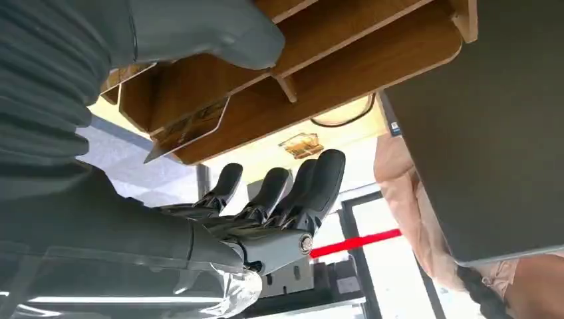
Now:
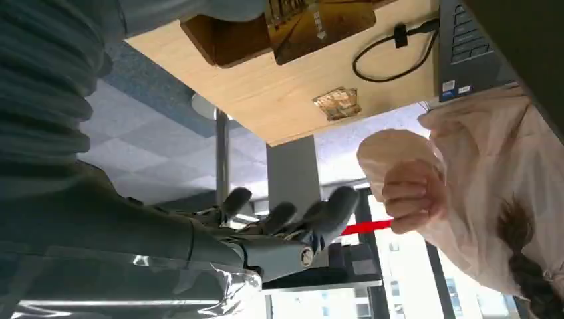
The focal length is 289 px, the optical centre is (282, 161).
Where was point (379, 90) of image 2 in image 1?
[336, 132]
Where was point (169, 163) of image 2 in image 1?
[151, 193]
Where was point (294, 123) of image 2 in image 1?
[265, 164]
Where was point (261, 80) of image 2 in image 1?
hidden
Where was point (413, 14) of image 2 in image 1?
hidden
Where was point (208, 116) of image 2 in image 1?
hidden
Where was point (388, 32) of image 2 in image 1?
hidden
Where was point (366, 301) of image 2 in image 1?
[359, 313]
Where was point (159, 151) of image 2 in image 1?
[141, 182]
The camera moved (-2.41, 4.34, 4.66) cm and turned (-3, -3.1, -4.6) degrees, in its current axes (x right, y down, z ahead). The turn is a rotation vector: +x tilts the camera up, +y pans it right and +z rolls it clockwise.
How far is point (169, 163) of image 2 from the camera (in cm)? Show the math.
Match in image 1: (151, 193)
Lens distortion: small
Without the rotation = (151, 193) rotated by (3, 3.1, 4.6) degrees = (168, 168)
Shift in y = 168 - 163 = 5 px, too small to triangulate
Depth ≈ 235.2 cm
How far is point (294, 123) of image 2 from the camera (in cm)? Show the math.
Match in image 1: (265, 164)
Lens distortion: small
Without the rotation = (265, 164) rotated by (3, 3.1, 4.6) degrees = (281, 148)
Shift in y = 148 - 123 = 25 px
Pixels from centre = 148 - 161 = -13 px
Depth = (focal length × move down - pixels from centre × move ahead) / shift = (289 × 4.34 - (-13) × 4.66) / 25 = (1254.26 - (-60.58)) / 25 = 1314.84 / 25 = 52.6 cm
